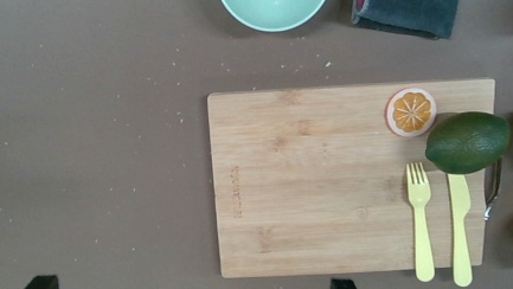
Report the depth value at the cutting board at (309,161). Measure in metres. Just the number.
0.545
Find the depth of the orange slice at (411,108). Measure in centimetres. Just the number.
52.1
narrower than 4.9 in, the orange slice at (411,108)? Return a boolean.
True
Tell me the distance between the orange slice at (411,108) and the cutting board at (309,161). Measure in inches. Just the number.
5.1
